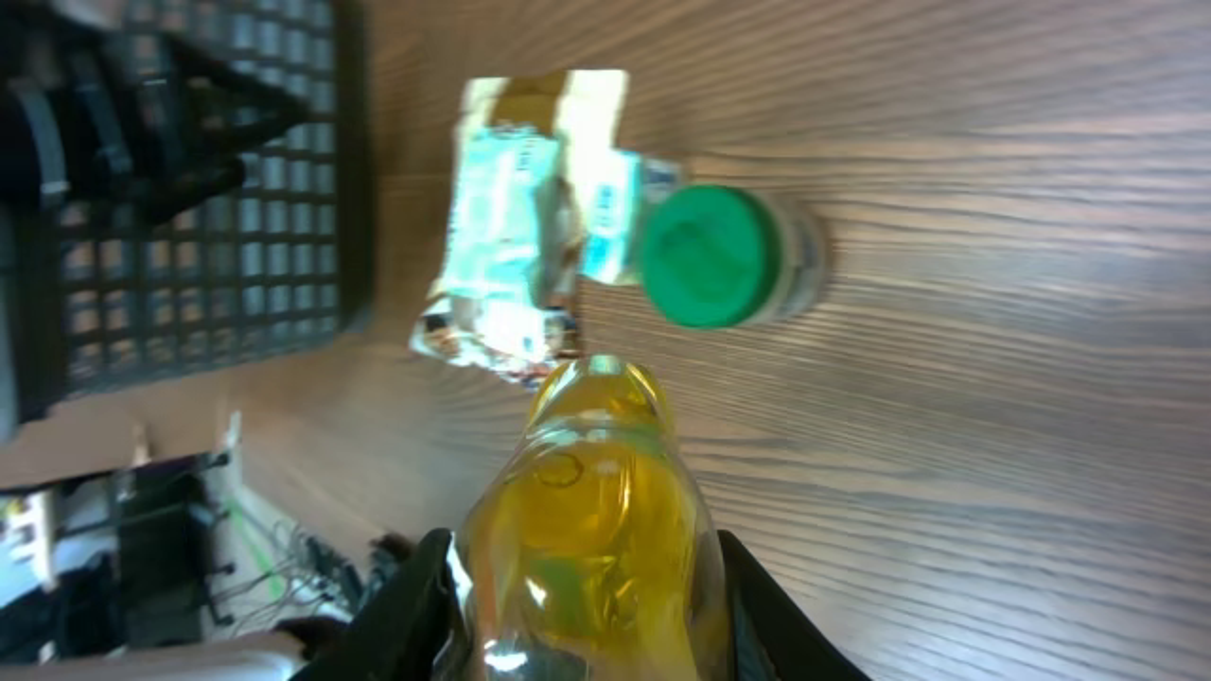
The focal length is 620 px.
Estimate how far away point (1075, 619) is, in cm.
26.4
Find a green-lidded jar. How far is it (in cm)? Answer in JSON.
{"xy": [733, 256], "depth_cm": 26.6}
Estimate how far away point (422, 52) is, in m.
0.530
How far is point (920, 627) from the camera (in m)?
0.306
